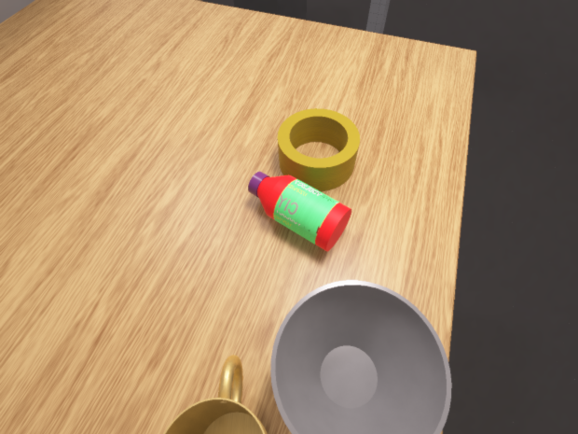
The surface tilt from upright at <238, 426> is 90 deg.
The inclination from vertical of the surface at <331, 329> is 36 deg.
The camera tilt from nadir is 33 deg.
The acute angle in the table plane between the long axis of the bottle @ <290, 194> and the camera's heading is 53 deg.
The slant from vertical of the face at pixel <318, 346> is 37 deg.
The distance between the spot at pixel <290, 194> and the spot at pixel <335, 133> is 0.14 metres.
